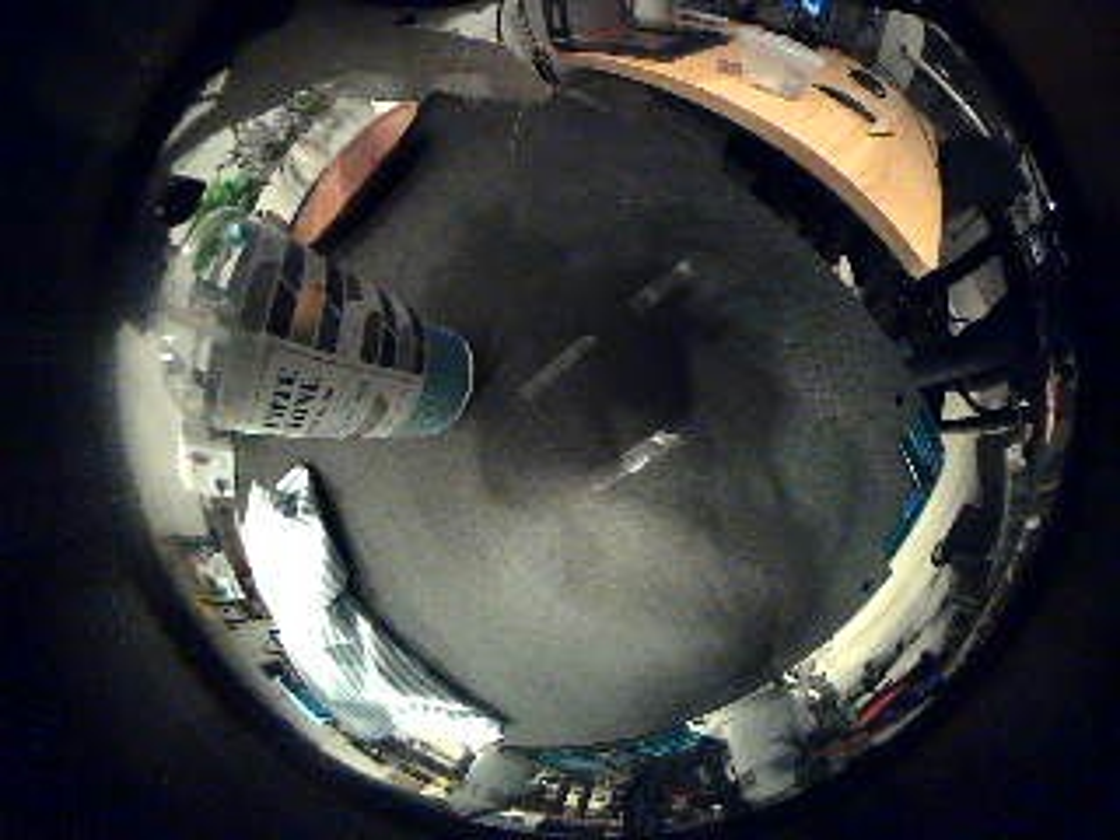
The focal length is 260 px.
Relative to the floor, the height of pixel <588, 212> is 0 inches.
